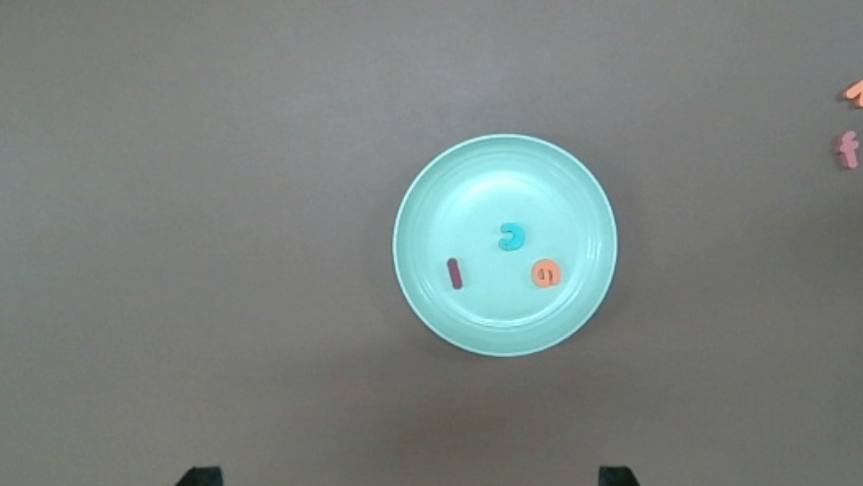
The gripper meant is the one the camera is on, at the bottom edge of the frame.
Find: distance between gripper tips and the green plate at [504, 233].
423 mm
